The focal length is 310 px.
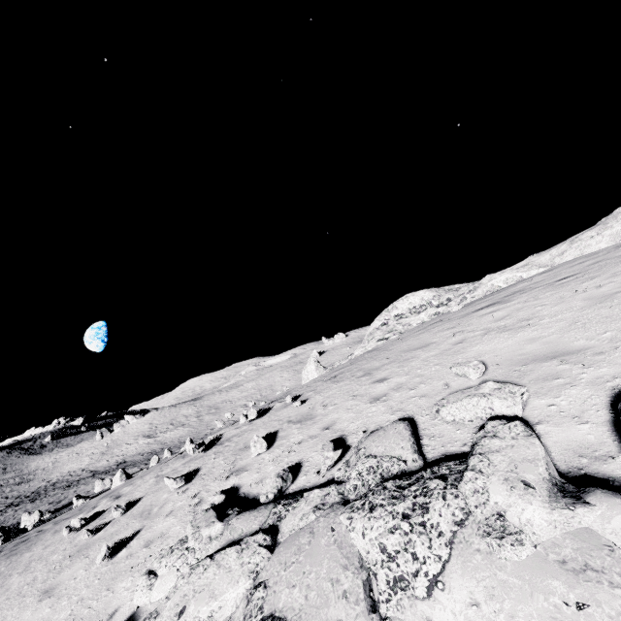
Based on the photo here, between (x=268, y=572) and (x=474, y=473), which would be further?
(x=268, y=572)

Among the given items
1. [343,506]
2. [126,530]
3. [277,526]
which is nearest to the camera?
[343,506]

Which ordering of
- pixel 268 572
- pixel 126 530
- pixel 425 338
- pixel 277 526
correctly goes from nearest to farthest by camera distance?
pixel 268 572
pixel 277 526
pixel 126 530
pixel 425 338

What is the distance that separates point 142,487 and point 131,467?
4083 cm

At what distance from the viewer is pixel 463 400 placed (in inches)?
191

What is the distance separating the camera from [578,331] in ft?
19.5

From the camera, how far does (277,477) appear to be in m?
5.59

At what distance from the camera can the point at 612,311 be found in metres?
5.99

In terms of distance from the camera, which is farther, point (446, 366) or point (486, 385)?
point (446, 366)

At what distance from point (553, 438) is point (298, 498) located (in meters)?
3.60

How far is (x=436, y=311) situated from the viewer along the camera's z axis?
1577cm

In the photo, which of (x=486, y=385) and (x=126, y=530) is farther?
(x=126, y=530)

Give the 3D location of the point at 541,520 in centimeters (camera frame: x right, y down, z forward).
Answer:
(197, 179, 265)

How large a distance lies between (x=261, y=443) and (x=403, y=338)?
731 cm

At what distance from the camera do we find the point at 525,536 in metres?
2.62

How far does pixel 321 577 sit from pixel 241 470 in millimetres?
4621

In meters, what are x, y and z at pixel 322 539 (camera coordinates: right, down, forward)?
(0.14, 2.65, 3.61)

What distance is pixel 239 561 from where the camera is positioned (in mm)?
3830

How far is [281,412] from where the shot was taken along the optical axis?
33.1 feet

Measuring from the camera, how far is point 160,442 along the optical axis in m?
55.9

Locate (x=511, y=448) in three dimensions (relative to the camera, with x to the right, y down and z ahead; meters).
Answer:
(2.25, 1.55, 3.47)

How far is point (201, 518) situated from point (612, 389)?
6510mm

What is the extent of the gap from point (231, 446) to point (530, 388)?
7.78 metres
